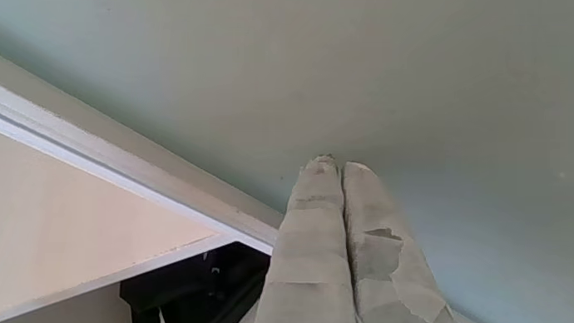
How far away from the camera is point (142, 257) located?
43.5 cm

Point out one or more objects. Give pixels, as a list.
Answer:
- mint-green door panel (502,68)

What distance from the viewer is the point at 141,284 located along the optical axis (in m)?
0.991

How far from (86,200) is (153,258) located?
0.449 ft

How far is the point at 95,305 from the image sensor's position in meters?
1.022

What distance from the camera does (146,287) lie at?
98.9 cm

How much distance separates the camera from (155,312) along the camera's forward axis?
1.053 metres

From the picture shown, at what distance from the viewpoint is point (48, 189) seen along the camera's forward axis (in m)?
0.576

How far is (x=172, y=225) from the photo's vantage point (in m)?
0.429

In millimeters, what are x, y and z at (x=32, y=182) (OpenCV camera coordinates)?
(-290, 25, 607)

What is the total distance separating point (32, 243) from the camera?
54.9 cm

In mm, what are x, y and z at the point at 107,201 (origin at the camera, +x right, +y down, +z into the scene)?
(-167, 38, 498)
